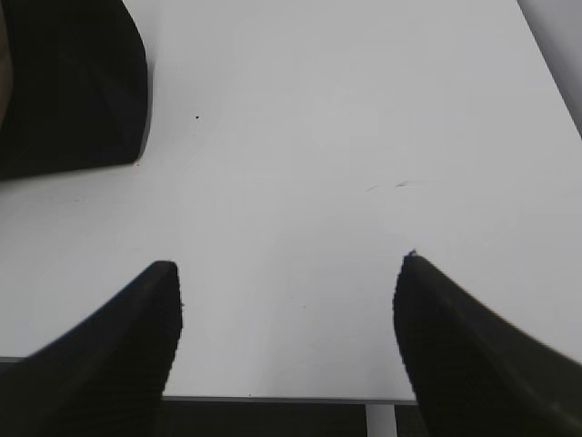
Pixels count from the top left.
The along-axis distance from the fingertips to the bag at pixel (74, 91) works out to 11 inches.
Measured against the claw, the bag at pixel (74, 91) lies left.
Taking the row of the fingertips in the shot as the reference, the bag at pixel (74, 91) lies above it.
